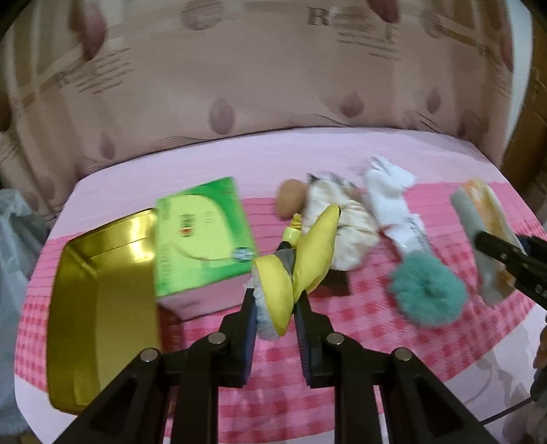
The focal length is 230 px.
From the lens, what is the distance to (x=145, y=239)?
280 mm

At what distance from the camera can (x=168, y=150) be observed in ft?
1.46

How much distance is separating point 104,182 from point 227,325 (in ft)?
1.65

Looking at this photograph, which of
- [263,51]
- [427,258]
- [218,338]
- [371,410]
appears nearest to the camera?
[371,410]

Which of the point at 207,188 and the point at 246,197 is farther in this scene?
the point at 246,197

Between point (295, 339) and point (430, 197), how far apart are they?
314 millimetres

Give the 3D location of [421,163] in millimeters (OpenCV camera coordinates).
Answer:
(304, -126, 379)

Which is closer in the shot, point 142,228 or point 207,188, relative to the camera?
point 207,188

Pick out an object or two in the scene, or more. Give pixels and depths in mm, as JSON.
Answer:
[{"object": "open gold tin", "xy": [96, 293], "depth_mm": 224}, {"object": "teal fluffy scrunchie", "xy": [429, 293], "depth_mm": 153}, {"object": "yellow soft toy", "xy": [279, 286], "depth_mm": 103}, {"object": "green box", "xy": [202, 235], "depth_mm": 196}]

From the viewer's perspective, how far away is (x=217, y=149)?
1.390 ft

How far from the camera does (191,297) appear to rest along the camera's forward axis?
175 millimetres

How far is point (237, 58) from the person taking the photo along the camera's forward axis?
1.090ft

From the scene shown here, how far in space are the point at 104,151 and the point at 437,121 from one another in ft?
2.89

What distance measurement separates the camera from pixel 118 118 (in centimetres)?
35.9

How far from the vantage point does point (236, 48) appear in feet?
1.04

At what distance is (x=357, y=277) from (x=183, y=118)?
42.6 cm

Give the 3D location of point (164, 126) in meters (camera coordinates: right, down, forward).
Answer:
(-0.229, -0.204, 0.402)

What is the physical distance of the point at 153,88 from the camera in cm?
33.7
